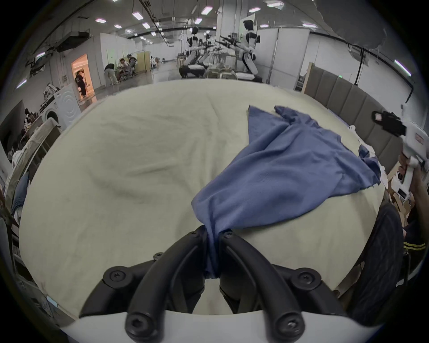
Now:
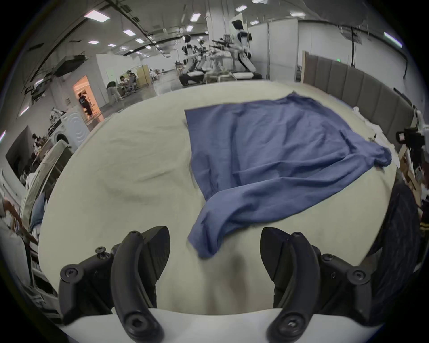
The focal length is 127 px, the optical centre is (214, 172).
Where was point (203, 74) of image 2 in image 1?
[204, 68]
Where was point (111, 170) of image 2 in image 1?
[100, 157]
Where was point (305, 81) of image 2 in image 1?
[306, 92]
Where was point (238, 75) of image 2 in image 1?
[240, 75]
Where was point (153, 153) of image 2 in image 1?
[149, 143]
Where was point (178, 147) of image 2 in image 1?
[179, 142]
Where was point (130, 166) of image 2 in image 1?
[122, 155]
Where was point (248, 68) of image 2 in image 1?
[250, 69]
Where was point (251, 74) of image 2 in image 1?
[252, 76]
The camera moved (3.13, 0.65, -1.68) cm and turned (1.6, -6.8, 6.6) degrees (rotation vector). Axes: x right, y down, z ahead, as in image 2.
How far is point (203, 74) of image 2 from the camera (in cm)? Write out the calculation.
Same point in image 1: (204, 68)
Lens distortion: too large to triangulate
Depth ≈ 293.8 cm
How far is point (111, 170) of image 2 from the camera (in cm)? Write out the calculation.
Same point in image 1: (100, 157)
Lens distortion: too large to triangulate
Depth ≈ 25.8 cm
